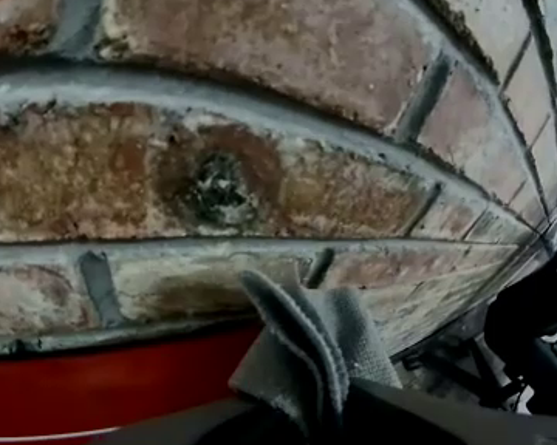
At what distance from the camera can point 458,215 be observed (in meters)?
0.172

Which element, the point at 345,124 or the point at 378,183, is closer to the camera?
the point at 345,124

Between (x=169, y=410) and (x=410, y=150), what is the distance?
0.160 meters

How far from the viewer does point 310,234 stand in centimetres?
12.0

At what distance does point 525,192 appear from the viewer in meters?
0.217

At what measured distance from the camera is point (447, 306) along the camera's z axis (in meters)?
0.485

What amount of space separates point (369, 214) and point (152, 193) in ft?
0.348

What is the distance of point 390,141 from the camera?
10.0 cm

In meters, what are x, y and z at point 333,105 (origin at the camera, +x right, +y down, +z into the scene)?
(0.019, -0.043, 0.082)

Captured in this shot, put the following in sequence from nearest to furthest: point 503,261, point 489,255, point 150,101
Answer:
point 150,101, point 489,255, point 503,261

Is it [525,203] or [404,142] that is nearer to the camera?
[404,142]

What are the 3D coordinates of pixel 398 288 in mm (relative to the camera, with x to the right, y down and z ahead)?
(129, 69, 223)

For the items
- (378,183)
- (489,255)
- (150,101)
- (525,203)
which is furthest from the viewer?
(489,255)

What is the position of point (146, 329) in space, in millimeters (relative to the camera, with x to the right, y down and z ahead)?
(-75, 56, 114)

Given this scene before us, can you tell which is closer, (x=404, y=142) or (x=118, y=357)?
(x=118, y=357)

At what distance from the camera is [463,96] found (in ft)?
0.311

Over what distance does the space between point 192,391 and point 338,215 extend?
10.6 cm

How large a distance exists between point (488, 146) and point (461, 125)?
0.048m

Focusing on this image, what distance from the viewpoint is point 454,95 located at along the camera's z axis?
0.093m

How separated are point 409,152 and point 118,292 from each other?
0.155 meters

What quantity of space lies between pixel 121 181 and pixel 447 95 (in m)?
0.140

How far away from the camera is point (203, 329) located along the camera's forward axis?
13.1 cm

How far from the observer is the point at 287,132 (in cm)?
8.3
